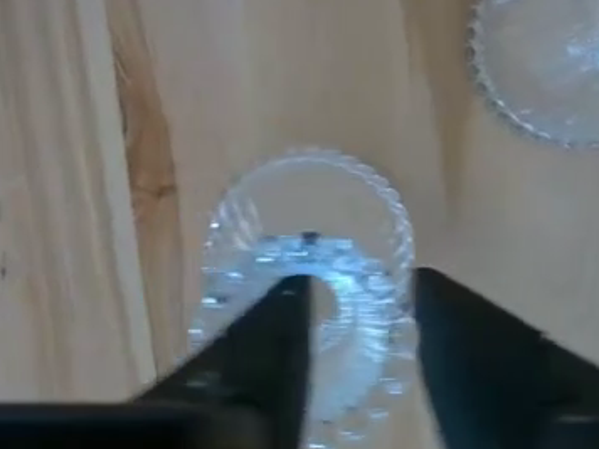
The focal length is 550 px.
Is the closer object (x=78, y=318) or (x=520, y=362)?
(x=520, y=362)

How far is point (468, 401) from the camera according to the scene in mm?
77

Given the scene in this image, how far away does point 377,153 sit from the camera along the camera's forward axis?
0.177 metres

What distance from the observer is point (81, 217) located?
0.183 m

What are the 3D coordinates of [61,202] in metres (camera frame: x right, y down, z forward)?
(-0.079, -0.007, 0.182)

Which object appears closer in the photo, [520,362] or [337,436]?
[520,362]

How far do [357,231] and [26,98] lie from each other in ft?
0.383

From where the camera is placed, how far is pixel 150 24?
17.3 cm

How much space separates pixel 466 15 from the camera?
170 mm

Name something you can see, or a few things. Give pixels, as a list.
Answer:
- clear glass candle stick holder (308, 242)

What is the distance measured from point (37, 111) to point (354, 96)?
0.103m

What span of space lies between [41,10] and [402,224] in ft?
0.446

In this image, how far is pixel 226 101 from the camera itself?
176 mm

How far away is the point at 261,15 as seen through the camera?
0.563 feet

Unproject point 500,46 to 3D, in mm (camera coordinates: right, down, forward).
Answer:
(64, -57, 169)

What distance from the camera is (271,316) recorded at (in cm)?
8.2

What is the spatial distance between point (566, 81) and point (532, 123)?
1.7 centimetres
